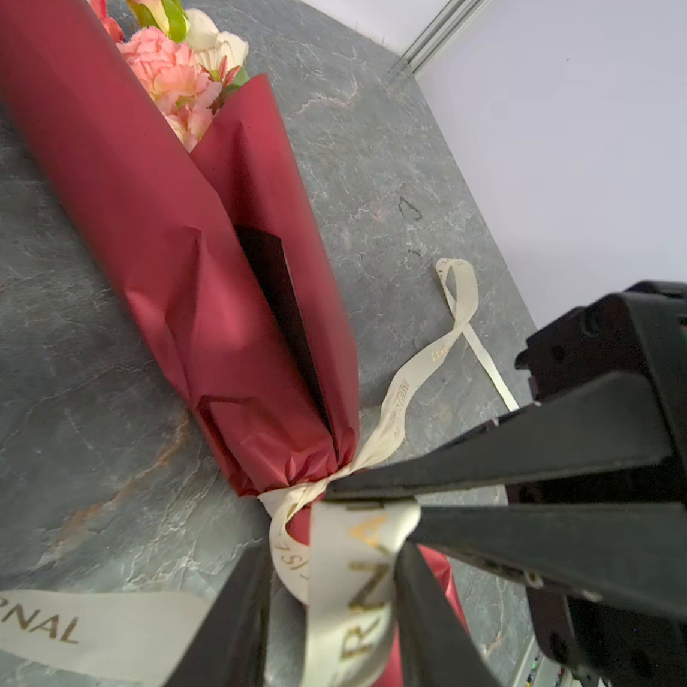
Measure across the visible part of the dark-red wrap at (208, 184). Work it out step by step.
Real size ≈ 11.1 cm
Edges: (93, 254), (287, 138)
Size in the image = √((287 - 93)² + (254 - 138)²) = 226 px
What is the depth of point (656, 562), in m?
0.084
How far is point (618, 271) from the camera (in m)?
0.639
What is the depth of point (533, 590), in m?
0.134
